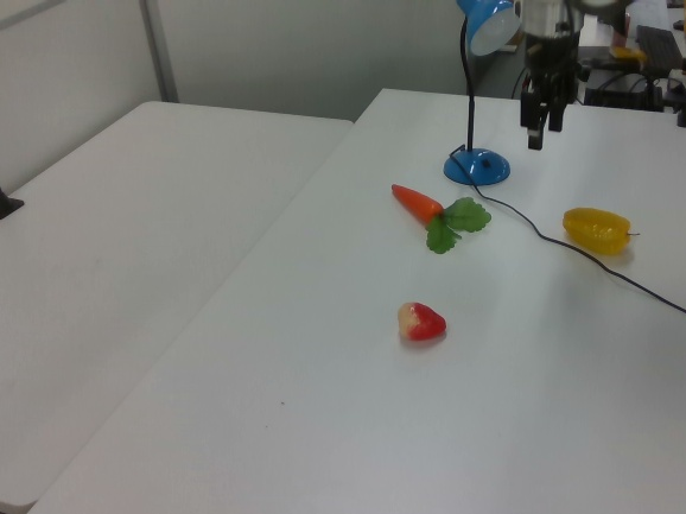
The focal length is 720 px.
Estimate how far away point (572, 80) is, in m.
1.124
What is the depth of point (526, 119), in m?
1.071
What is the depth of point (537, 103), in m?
1.038
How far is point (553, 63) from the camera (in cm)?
102.8
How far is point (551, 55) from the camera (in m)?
1.022
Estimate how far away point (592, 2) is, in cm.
87.1
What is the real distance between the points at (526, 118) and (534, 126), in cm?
1.9
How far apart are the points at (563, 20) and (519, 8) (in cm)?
10.2
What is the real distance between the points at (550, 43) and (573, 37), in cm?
4.0
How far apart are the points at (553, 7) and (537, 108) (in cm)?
13.7
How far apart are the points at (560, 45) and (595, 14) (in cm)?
11.8
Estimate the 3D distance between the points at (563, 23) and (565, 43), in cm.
3.3
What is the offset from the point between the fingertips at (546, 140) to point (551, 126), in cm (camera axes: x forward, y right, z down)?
2.1, 1.2, -2.7
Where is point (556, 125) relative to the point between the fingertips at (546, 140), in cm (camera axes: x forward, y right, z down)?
1.5, 1.9, -2.8
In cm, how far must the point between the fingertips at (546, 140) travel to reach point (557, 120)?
4.0
